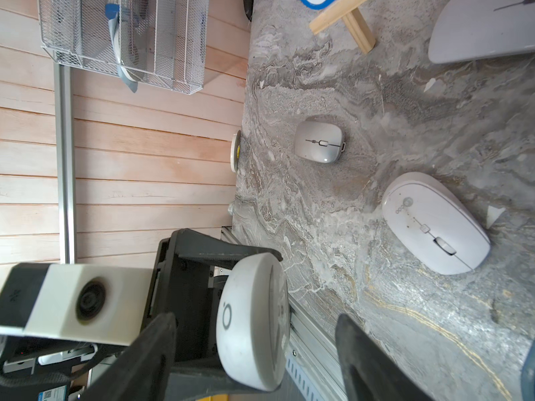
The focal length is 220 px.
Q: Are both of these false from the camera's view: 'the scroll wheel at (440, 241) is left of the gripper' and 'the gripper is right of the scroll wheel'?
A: Yes
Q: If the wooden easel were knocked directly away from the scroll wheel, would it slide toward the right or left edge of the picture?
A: Left
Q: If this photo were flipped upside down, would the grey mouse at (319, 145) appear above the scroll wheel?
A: No
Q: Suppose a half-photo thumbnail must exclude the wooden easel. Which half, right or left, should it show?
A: Left
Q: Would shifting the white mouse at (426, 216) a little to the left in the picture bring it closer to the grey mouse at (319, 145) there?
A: Yes
